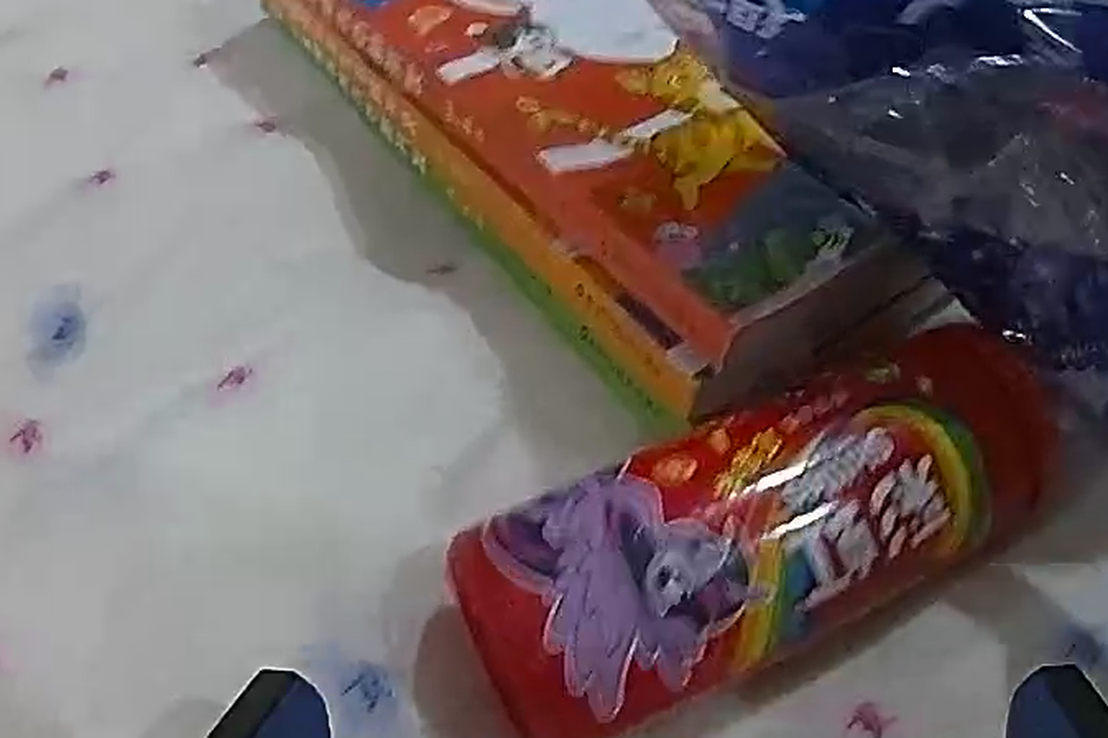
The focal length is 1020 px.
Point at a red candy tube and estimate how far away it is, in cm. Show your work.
Pixel: (750, 539)
Edges: (716, 417), (820, 653)
Apparent size = √((820 - 716)² + (653 - 417)²) = 258 px
True size ≈ 3.6 cm
Depth = focal length × true size / apparent size = 1020 × 3.6 / 258 = 14.2 cm
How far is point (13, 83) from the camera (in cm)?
22.2
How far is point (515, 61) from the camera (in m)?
0.180
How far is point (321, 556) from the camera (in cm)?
15.2
